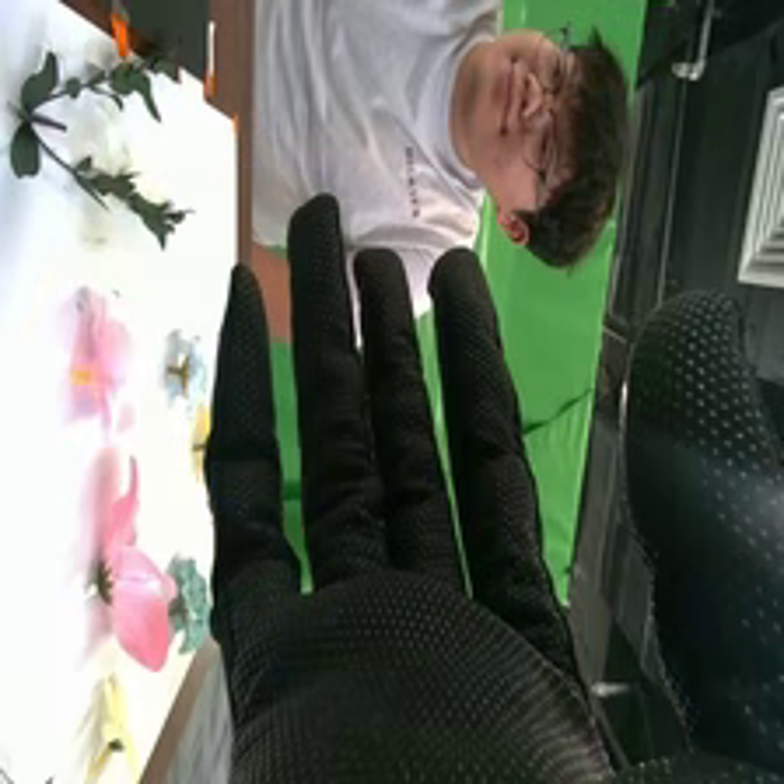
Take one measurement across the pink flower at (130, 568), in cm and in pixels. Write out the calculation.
Real span ≈ 3.3 cm
Opposite edges: (99, 579), (152, 562)
Apparent span = √((152 − 99)² + (579 − 562)²) = 56 px
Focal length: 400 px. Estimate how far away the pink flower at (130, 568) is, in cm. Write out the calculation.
Depth = focal length × real span ÷ apparent span = 400 × 3.3 ÷ 56 = 23.6 cm
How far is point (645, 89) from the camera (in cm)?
248.4
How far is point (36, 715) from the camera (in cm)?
20.3
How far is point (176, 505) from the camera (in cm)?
33.8
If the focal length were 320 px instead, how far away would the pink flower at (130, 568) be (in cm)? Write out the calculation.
Depth = focal length × real span ÷ apparent span = 320 × 3.3 ÷ 56 = 18.9 cm
